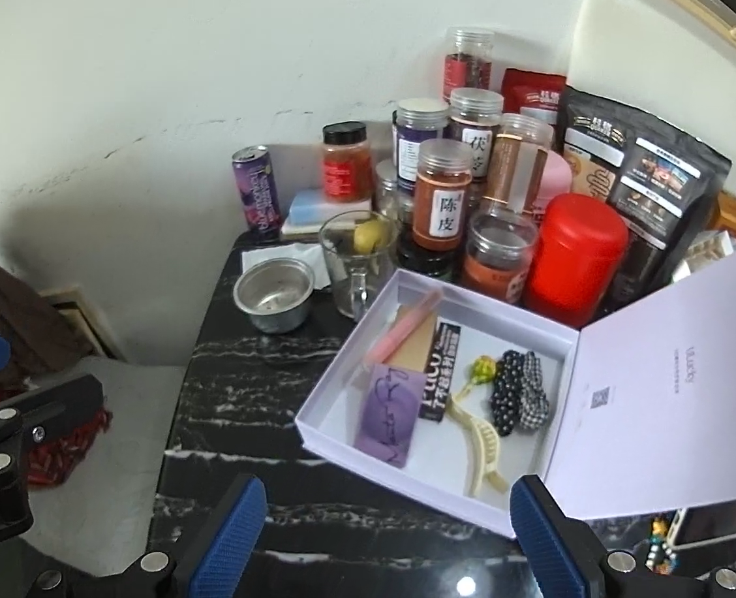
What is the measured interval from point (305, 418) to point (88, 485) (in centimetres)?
62.4

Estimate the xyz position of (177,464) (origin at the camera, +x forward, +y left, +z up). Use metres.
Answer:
(0.368, 0.206, -0.167)

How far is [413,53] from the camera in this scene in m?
0.465

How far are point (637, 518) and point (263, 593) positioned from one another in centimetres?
37.6

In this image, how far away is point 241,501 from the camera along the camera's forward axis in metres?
0.091

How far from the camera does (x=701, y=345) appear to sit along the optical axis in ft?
0.735

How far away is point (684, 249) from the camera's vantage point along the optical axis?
14.66 inches

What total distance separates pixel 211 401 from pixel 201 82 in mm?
443

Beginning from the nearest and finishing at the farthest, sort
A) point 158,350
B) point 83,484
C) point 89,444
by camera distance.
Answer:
point 83,484 < point 89,444 < point 158,350

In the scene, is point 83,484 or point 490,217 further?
point 83,484

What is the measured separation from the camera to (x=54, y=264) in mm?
704

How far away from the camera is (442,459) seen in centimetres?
35.9

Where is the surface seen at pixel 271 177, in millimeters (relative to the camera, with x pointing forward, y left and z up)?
(575, 143, 185)

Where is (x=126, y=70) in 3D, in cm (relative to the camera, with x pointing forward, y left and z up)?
(45.7, 36.2, 36.5)

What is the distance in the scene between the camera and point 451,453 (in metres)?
0.364

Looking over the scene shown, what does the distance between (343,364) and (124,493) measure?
0.568 metres

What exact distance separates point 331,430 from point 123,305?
2.214 ft

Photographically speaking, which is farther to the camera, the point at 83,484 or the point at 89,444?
the point at 89,444

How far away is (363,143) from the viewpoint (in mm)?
519

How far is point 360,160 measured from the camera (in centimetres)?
52.7

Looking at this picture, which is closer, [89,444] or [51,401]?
[51,401]

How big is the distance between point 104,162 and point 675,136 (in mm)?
823

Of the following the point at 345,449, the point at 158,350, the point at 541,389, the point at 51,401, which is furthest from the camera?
the point at 158,350
